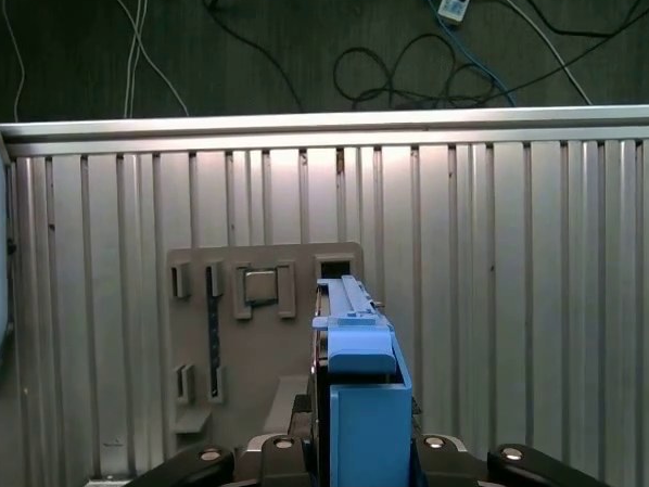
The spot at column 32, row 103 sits 133.1 cm from the camera.
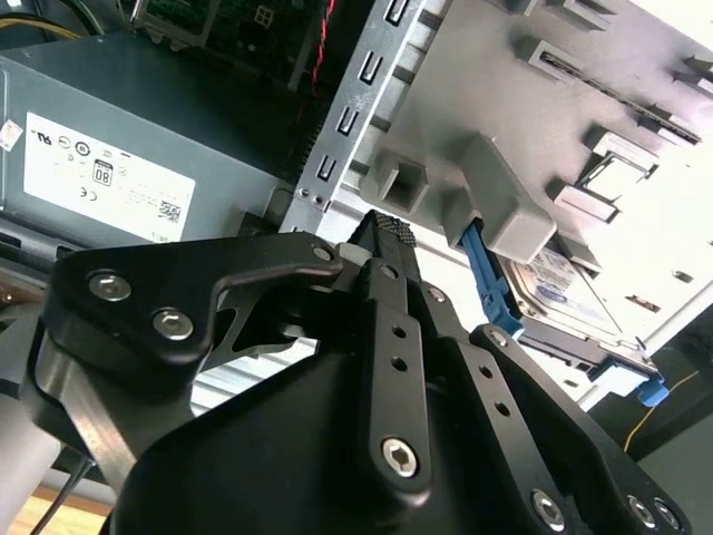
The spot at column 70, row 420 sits 7.8 cm from the camera.
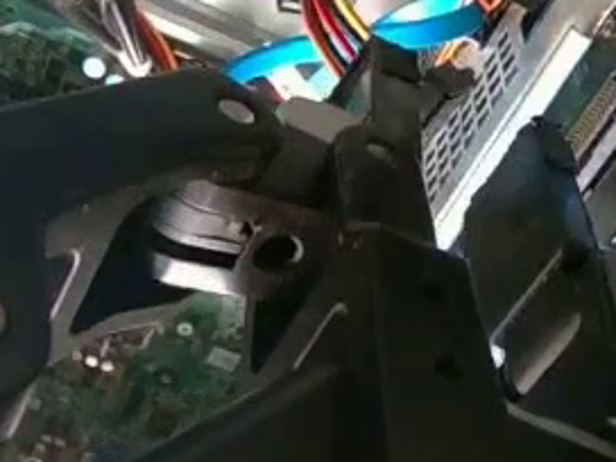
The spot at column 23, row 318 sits 7.4 cm from the camera.
